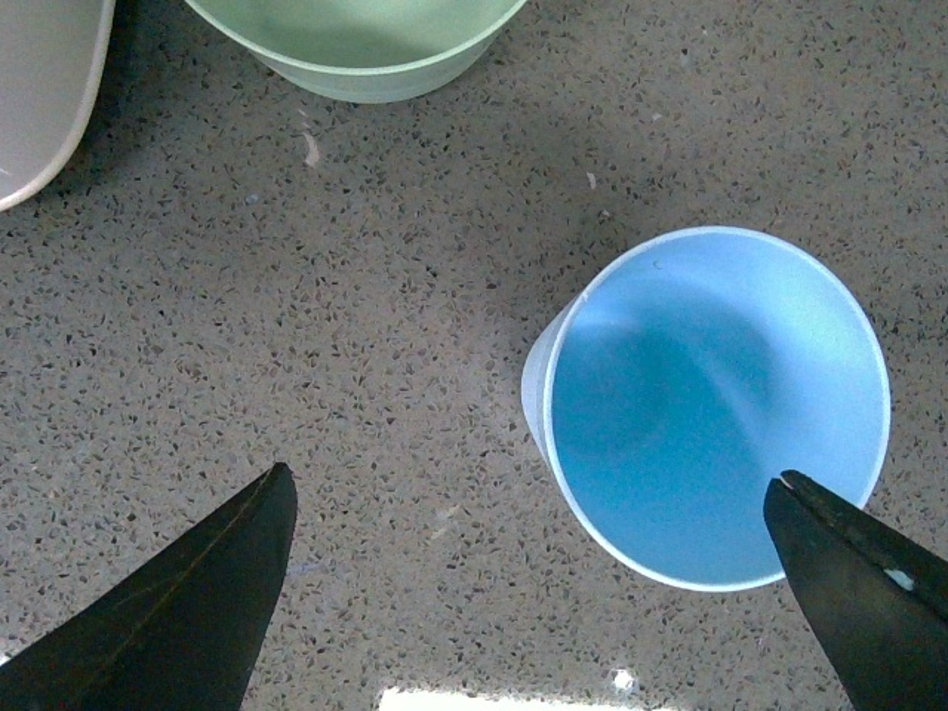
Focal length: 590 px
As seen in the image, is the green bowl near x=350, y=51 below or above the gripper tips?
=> above
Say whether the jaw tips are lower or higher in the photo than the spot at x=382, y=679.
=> higher
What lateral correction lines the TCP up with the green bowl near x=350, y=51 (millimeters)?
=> left: 50 mm
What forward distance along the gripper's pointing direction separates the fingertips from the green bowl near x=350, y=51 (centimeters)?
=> 15 cm
